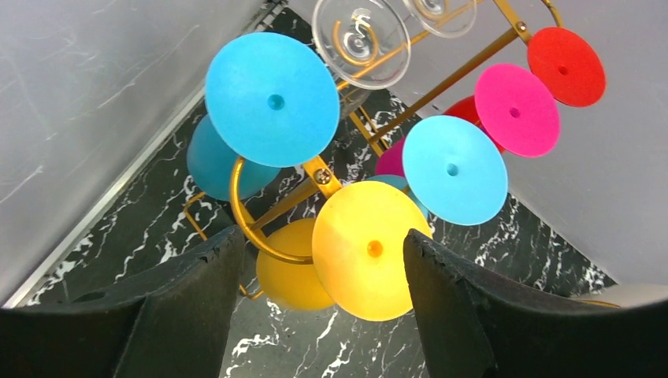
the surface at (510,68) distance from viewpoint ... 255 mm
depth gap the surface at (330,159) vs the surface at (558,38) ... 283 mm
the surface at (653,161) distance from lens ... 505 mm
depth at the surface at (493,326) ... 65 mm
deeper object, the surface at (424,25) vs the surface at (90,272) ... the surface at (90,272)
